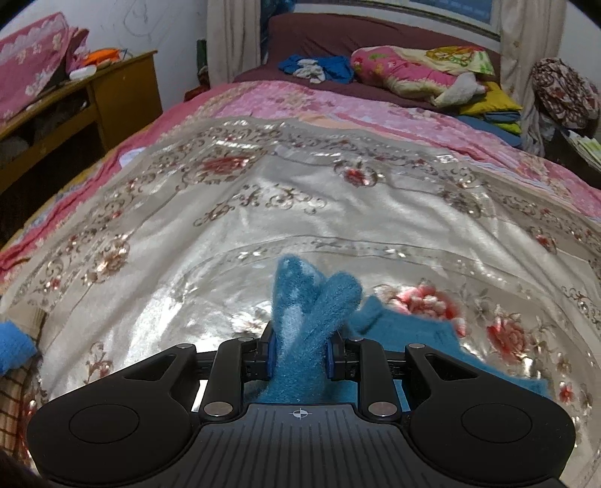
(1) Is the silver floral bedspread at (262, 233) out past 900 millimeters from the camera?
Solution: no
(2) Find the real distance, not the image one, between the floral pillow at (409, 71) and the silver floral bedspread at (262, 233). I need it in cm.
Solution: roughly 131.0 centimeters
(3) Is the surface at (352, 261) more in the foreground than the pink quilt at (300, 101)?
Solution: yes
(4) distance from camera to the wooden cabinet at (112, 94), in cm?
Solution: roughly 82.2 centimeters
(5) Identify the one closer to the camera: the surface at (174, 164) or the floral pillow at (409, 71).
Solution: the surface at (174, 164)
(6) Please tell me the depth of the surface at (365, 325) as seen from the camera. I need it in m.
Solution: roughly 0.294 meters
